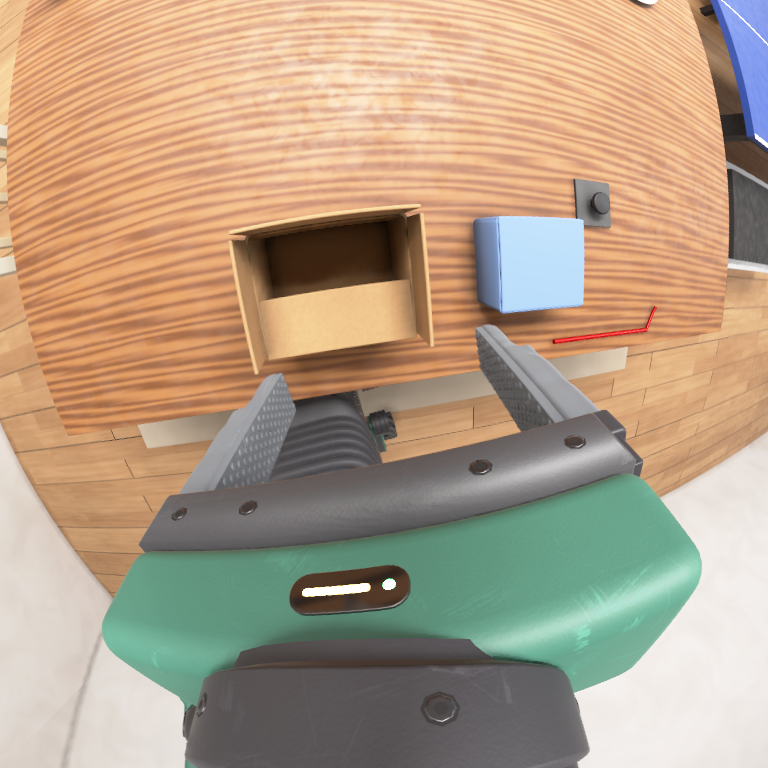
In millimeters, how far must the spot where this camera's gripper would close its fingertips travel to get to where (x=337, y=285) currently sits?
446

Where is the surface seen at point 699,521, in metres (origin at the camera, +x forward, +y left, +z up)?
(1.984, -2.622, -1.143)

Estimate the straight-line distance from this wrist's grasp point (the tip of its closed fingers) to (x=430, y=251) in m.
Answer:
0.48

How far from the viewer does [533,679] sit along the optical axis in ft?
0.10

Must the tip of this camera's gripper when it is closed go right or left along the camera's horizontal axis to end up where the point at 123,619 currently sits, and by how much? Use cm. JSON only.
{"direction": "left", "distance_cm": 4.8}

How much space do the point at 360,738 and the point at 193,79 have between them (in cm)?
76.2

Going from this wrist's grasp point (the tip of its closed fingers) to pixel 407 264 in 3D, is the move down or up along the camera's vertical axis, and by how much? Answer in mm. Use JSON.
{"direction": "up", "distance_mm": 159}

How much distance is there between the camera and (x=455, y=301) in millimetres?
642

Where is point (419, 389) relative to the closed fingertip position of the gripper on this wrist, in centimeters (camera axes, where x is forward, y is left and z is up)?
(138.6, -15.8, -3.1)

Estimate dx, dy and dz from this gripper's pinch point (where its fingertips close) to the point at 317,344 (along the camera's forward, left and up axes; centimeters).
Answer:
(30.5, 9.2, 4.8)

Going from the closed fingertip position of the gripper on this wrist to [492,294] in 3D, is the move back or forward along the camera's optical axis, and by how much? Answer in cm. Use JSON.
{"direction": "forward", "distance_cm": 38.5}

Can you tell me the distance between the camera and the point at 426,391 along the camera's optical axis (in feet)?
5.19

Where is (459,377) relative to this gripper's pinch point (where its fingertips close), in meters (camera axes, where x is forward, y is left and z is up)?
(1.394, -0.341, 0.022)

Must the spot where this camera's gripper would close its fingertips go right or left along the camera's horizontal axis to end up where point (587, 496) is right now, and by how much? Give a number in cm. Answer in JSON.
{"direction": "right", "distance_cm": 3.6}

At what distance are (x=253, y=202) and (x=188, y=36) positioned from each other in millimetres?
394

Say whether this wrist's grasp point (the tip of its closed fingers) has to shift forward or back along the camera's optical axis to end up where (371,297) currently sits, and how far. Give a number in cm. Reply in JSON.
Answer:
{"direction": "forward", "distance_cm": 29.6}

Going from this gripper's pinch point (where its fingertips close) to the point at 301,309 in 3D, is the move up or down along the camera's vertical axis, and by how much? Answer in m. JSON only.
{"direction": "up", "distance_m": 0.095}

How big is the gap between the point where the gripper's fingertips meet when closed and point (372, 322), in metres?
0.32

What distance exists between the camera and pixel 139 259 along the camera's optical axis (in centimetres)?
51.4

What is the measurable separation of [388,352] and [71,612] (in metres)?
2.78
